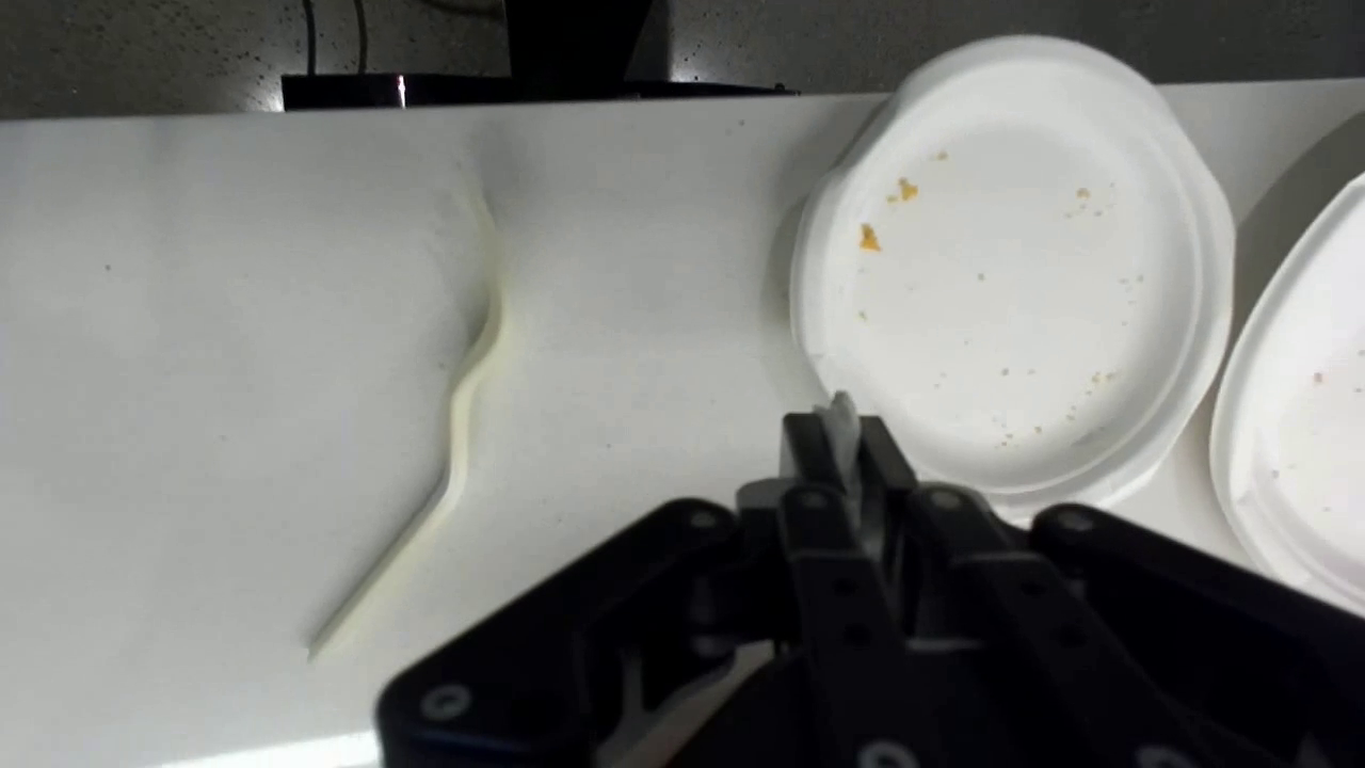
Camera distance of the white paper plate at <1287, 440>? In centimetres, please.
27.7 cm
